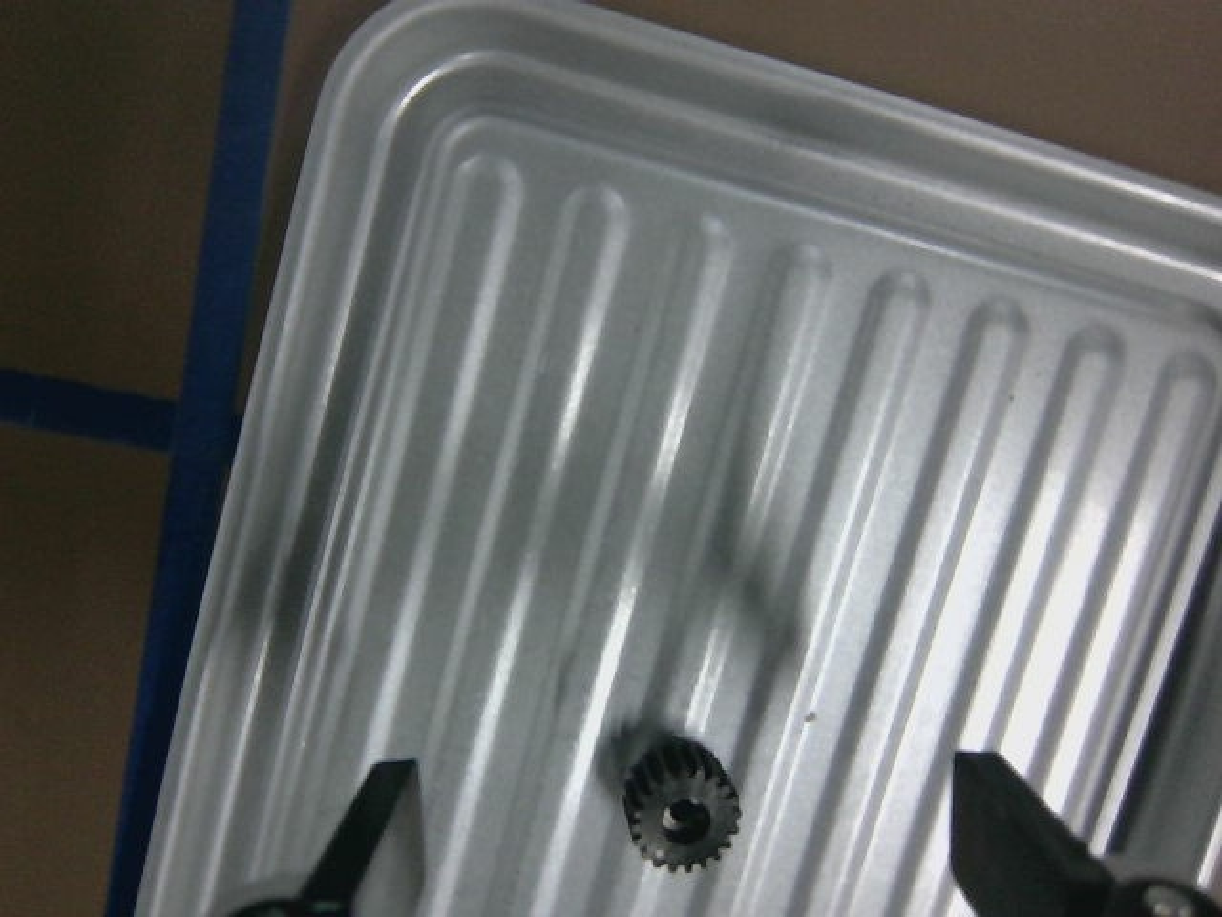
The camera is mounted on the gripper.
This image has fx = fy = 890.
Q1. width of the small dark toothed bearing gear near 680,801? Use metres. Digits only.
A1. 0.021

